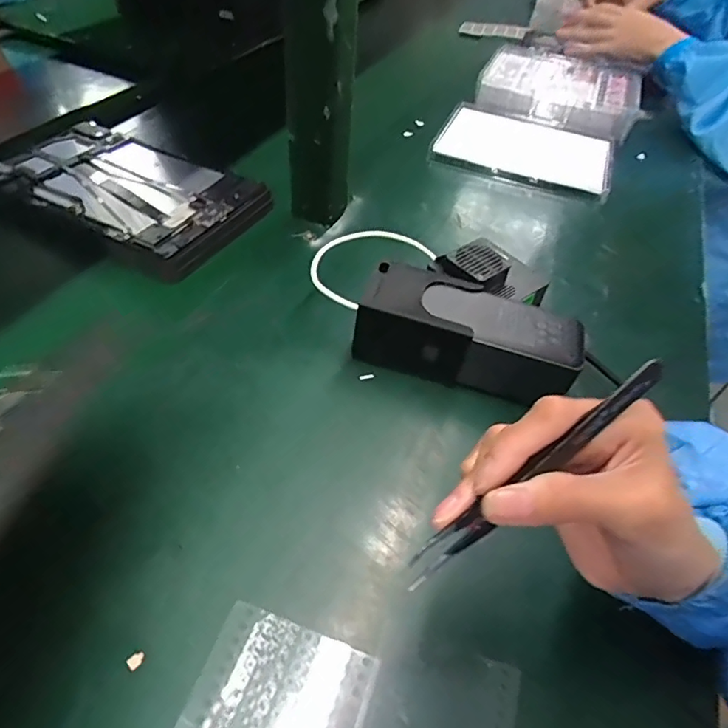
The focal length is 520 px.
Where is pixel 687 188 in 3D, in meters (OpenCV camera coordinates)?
(0.388, -0.211, 0.621)

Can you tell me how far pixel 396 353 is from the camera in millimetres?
376

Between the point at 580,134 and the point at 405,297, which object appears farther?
the point at 580,134

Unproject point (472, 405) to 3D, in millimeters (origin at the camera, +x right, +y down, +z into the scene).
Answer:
(81, 31, 389)

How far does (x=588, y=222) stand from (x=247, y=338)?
38.9 centimetres

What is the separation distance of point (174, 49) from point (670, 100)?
27.40 inches

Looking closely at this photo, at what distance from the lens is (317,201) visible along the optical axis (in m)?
0.481

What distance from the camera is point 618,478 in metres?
0.184

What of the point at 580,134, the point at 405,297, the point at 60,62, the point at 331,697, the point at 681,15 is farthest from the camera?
the point at 681,15

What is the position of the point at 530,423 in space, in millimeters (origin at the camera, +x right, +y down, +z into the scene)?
(60, 21, 188)

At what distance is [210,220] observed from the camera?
18.62 inches

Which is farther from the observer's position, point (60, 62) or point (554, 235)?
point (60, 62)

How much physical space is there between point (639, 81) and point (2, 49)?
0.968 meters

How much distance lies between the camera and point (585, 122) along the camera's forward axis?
0.654 metres

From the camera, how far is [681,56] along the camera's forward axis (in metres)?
0.681

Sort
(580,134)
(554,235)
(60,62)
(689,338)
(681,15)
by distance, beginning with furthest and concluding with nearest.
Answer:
1. (681,15)
2. (60,62)
3. (580,134)
4. (554,235)
5. (689,338)

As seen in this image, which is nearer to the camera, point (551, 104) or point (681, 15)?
point (551, 104)

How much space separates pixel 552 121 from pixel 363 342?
496 millimetres

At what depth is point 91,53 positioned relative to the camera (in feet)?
2.479

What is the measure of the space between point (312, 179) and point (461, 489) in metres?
0.357

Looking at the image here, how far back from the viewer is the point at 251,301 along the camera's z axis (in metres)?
0.424

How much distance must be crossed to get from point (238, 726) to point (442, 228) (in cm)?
45.5

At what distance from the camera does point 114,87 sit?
75.9cm
